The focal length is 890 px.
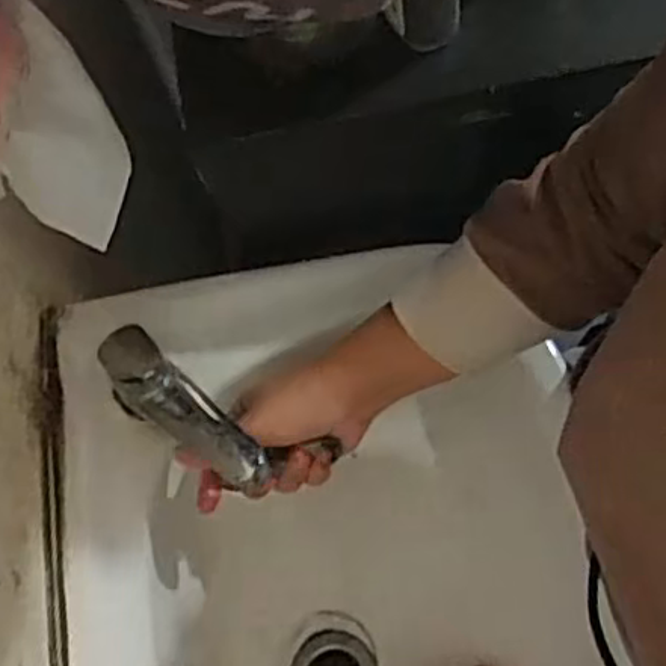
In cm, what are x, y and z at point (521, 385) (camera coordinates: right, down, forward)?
(14.1, 3.9, 66.3)

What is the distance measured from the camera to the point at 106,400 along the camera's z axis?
1.982ft

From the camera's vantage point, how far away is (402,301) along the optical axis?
1.745 ft

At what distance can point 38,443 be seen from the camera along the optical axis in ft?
1.87

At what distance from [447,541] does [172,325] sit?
26.6cm

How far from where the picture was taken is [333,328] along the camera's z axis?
633mm

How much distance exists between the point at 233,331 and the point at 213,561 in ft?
0.57

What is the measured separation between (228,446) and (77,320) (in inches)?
5.66

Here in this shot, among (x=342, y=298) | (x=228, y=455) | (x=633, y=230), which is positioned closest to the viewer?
(x=633, y=230)

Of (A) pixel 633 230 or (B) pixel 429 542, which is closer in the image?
(A) pixel 633 230

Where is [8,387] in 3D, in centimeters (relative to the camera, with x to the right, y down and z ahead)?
(-18.7, 3.1, 53.9)

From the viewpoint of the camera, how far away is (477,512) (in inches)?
27.12

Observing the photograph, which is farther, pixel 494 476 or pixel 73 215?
pixel 494 476

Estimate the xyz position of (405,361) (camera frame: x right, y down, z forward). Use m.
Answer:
(0.046, 0.018, 0.566)

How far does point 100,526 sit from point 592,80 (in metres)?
0.41

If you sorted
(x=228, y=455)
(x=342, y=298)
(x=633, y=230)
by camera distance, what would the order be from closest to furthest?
(x=633, y=230) → (x=228, y=455) → (x=342, y=298)

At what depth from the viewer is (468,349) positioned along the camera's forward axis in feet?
1.74

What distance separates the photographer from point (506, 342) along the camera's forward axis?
1.739 feet

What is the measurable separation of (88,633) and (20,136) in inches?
12.13

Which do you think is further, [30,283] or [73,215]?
[30,283]

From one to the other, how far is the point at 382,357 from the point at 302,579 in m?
0.21

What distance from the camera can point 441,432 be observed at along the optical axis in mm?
679

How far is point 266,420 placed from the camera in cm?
56.9
